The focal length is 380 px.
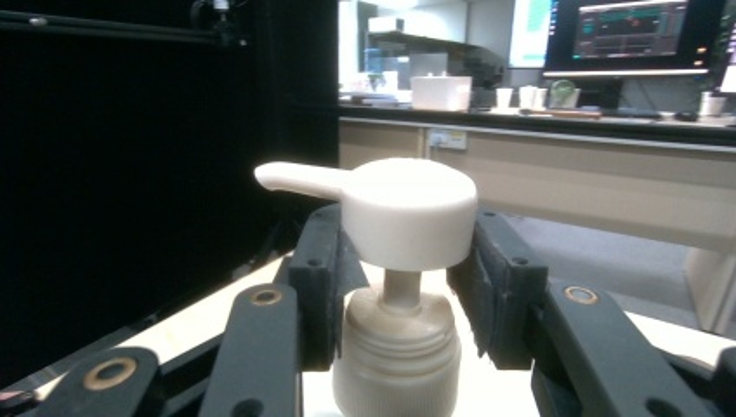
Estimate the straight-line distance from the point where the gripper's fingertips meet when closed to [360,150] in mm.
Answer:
1878

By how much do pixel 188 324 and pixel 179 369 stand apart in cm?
45.6

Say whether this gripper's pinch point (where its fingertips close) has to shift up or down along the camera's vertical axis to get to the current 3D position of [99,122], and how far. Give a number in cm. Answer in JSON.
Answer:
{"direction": "up", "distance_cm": 24.3}

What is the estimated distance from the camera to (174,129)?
120.8 centimetres

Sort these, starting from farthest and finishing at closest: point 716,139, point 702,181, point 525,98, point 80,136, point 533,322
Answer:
point 525,98 → point 702,181 → point 80,136 → point 716,139 → point 533,322

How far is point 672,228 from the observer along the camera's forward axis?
1.322 meters

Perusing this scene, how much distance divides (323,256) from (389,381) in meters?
0.033

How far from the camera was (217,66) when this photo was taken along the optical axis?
51.12 inches

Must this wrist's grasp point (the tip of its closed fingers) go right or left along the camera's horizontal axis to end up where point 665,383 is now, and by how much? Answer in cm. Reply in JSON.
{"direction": "right", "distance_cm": 3.1}

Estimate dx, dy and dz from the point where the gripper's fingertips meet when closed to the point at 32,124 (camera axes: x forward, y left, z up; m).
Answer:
(0.792, 0.820, 0.211)

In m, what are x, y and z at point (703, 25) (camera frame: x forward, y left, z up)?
(1.411, -1.263, 0.689)

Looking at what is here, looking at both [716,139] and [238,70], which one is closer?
[716,139]

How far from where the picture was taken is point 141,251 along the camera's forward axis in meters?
1.194

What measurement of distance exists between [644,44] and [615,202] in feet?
2.252

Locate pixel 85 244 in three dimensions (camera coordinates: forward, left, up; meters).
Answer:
(1.052, 0.793, -0.100)

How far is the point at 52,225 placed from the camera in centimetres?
97.9

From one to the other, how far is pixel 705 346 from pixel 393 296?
1.667ft

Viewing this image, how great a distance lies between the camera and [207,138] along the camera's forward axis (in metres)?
1.317

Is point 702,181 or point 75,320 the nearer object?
point 75,320

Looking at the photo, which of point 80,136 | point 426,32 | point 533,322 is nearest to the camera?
point 533,322

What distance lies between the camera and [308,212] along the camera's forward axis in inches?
62.89

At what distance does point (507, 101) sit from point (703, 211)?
89.6cm

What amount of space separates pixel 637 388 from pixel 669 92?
6.727ft

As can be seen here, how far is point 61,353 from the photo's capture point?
1.053 m

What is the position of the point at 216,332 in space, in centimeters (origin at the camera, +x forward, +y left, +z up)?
(44.7, 18.0, -14.7)

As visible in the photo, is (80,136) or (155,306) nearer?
(80,136)

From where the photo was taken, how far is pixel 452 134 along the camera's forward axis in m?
1.675
